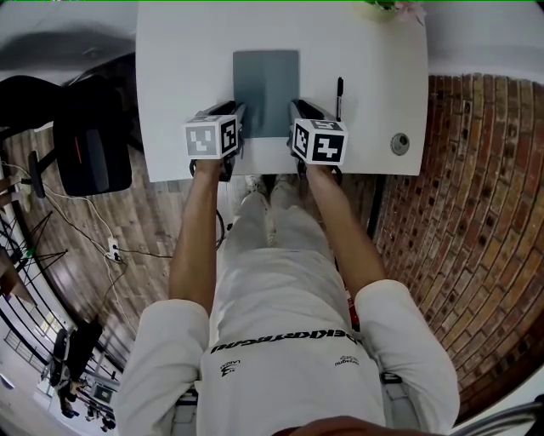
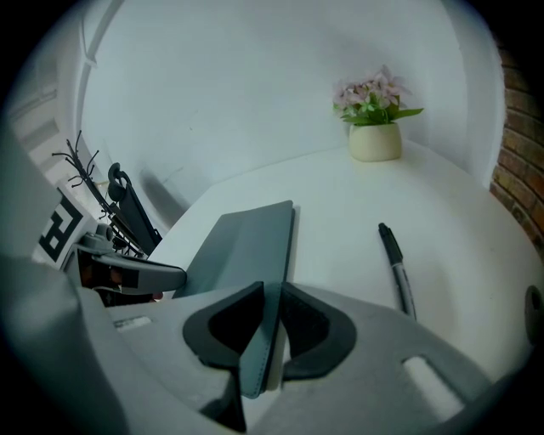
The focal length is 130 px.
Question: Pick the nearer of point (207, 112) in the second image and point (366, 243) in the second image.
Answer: The closer one is point (366, 243) in the second image.

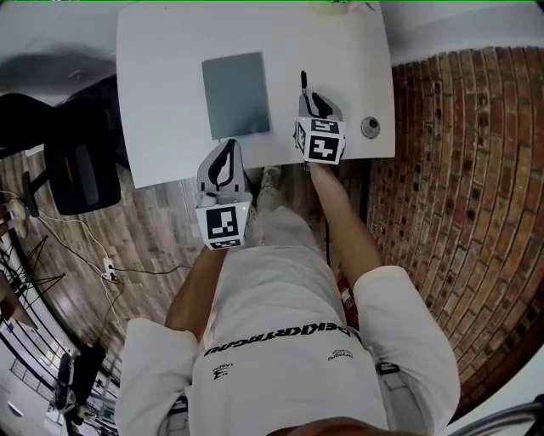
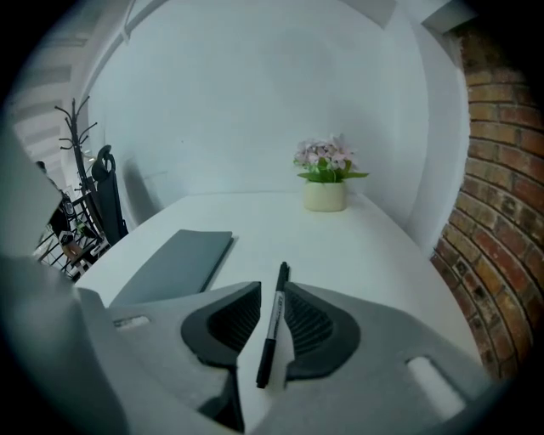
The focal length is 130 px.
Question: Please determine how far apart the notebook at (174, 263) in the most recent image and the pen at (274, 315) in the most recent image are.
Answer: 7.6 inches or so.

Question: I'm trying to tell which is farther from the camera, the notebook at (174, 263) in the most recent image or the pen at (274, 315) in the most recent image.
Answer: I think the notebook.

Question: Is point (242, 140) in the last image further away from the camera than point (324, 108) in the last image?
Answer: yes

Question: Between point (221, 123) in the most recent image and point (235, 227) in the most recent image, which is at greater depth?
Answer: Point (221, 123) in the most recent image sits farther back.

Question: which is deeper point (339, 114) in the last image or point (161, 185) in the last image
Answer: It would be point (161, 185) in the last image.

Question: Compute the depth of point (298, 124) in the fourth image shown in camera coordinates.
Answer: Depth: 14.9 inches.

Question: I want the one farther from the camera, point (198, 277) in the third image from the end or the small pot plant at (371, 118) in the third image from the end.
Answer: Looks like the small pot plant at (371, 118) in the third image from the end.

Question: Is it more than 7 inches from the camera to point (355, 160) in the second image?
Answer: yes

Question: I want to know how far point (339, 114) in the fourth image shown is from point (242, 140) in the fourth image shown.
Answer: It's about 14.1 inches.

